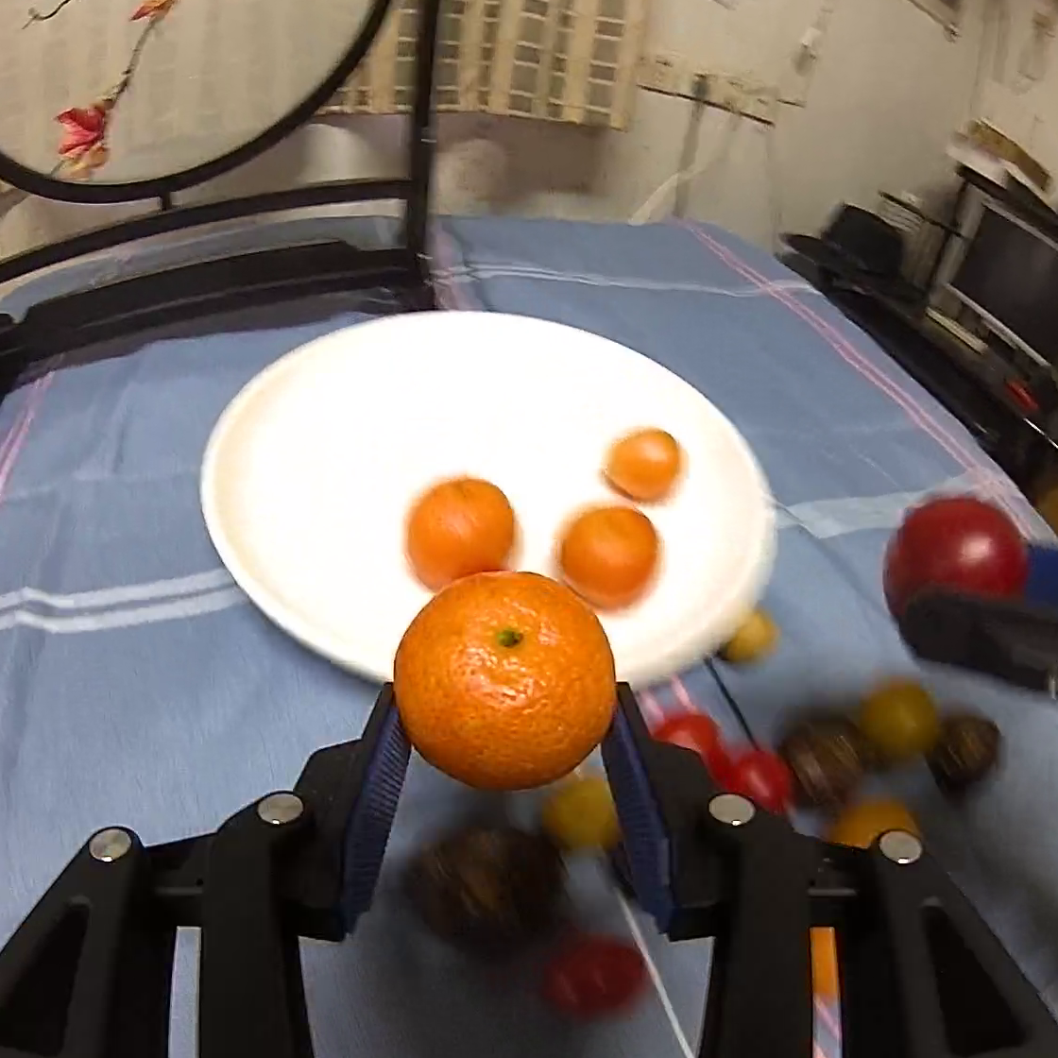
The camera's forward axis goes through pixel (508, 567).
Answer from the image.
How is the mandarin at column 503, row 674 positioned relative to the camera? Give its x, y, z in inches, where the axes are x right, y up, z backward. Answer: 0.0, -0.8, -3.8
Where would the orange citrus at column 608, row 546 be in the camera's coordinate system (x right, y up, z backward)? Give x, y, z in inches. Answer: 1.5, 0.2, -8.3
